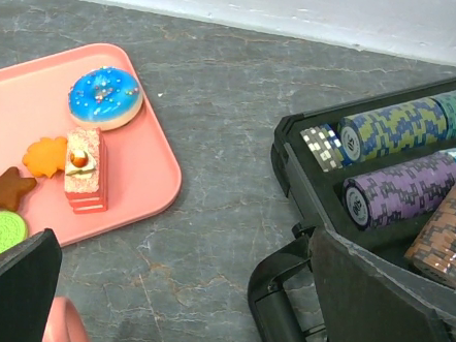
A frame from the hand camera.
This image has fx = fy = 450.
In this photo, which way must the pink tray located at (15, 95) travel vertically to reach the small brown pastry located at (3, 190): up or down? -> Down.
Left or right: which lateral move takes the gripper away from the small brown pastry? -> Right.
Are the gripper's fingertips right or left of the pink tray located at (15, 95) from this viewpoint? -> Right.
